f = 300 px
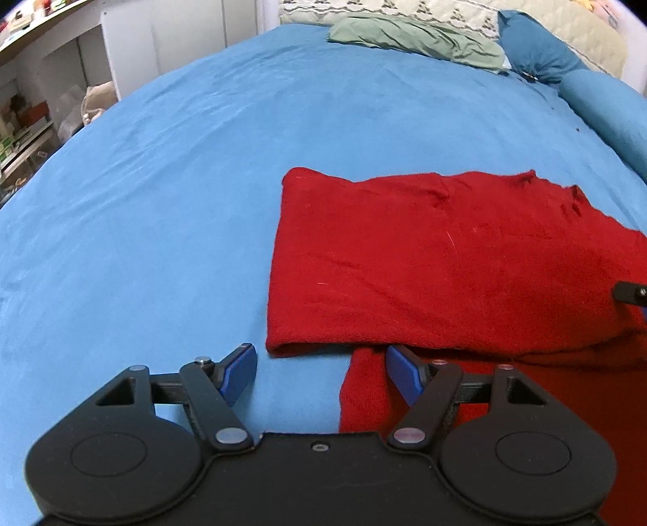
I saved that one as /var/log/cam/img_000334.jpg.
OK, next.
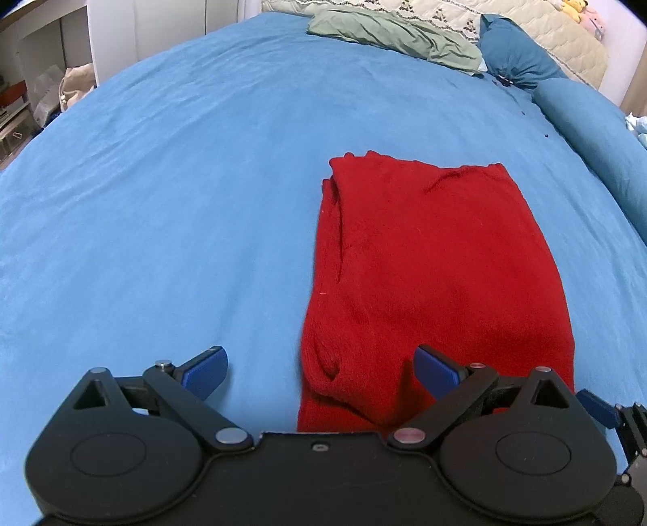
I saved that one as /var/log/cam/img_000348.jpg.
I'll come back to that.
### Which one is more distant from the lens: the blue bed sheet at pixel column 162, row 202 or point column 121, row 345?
The blue bed sheet at pixel column 162, row 202 is further away.

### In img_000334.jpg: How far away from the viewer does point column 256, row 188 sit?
Roughly 0.247m.

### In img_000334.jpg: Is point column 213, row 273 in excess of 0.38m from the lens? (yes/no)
no

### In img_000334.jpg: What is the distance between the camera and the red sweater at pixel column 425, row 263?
Somewhere near 0.191m.

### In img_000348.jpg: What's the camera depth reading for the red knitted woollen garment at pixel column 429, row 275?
Close to 0.200m.

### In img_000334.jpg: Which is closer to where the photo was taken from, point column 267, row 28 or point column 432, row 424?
Point column 432, row 424 is the nearer one.

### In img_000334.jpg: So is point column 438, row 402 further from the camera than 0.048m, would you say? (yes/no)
yes

